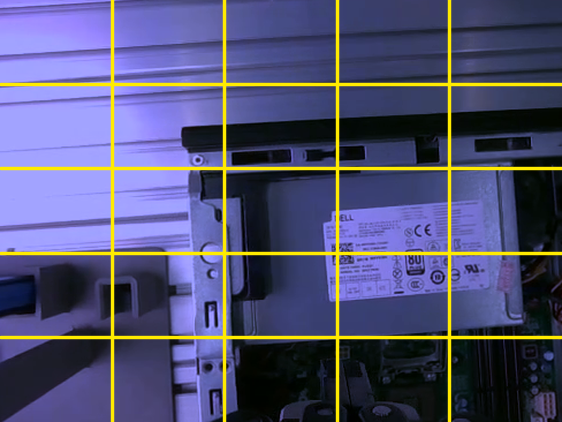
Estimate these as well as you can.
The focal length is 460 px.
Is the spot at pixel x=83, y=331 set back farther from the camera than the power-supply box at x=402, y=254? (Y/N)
Y.
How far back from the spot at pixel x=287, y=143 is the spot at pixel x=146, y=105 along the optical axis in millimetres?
177mm.
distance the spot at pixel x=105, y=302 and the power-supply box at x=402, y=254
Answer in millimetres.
226mm.
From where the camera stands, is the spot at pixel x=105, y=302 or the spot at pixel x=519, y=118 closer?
The spot at pixel x=519, y=118.
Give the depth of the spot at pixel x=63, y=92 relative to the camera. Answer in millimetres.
386mm.
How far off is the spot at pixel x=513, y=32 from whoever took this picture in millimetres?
376mm.
